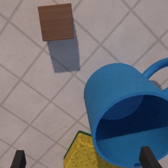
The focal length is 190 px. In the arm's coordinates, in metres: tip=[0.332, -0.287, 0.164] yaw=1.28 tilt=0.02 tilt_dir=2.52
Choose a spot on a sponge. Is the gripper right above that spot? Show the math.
Sponge: pixel (91, 162)
Going straight down, the gripper lands at: (75, 94)
Error right in the picture ≈ 0.020 m
Error up in the picture ≈ -0.095 m
Picture right, in the arm's axes = (cos(yaw), sin(yaw)) = (cos(1.28), sin(1.28)) = (0.287, 0.958)
Picture up, in the arm's axes = (-sin(yaw), cos(yaw)) = (-0.958, 0.287)
Move = error right × picture right + error up × picture up = 0.020 × (0.287, 0.958) + (-0.095) × (-0.958, 0.287) = (0.097, -0.008) m
New position = tip + move = (0.332, -0.287) + (0.097, -0.008) = (0.429, -0.295) m
Length of the move = √(0.097² + (-0.008)²) = 0.097 m
Lined up (within 0.02 m)? 0.097 ≥ 0.02, so no
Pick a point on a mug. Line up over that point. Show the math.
Mug: pixel (134, 112)
Going straight down, the gripper lands at: (75, 94)
Error right in the picture ≈ 0.083 m
Error up in the picture ≈ -0.027 m
Picture right, in the arm's axes = (cos(yaw), sin(yaw)) = (cos(1.28), sin(1.28)) = (0.287, 0.958)
Picture up, in the arm's axes = (-sin(yaw), cos(yaw)) = (-0.958, 0.287)
Move = error right × picture right + error up × picture up = 0.083 × (0.287, 0.958) + (-0.027) × (-0.958, 0.287) = (0.050, 0.072) m
New position = tip + move = (0.332, -0.287) + (0.050, 0.072) = (0.382, -0.215) m
Length of the move = √(0.050² + 0.072²) = 0.088 m
Lined up before the move (within 0.02 m)? 0.088 ≥ 0.02, so no
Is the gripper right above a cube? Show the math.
Cube: pixel (56, 22)
Going straight down, the gripper lands at: (75, 94)
Error right in the picture ≈ -0.019 m
Error up in the picture ≈ 0.095 m
Picture right, in the arm's axes = (cos(yaw), sin(yaw)) = (cos(1.28), sin(1.28)) = (0.287, 0.958)
Picture up, in the arm's axes = (-sin(yaw), cos(yaw)) = (-0.958, 0.287)
Move = error right × picture right + error up × picture up = -0.019 × (0.287, 0.958) + 0.095 × (-0.958, 0.287) = (-0.096, 0.009) m
New position = tip + move = (0.332, -0.287) + (-0.096, 0.009) = (0.236, -0.278) m
Length of the move = √((-0.096)² + 0.009²) = 0.096 m
Lined up (within 0.02 m)? 0.096 ≥ 0.02, so no
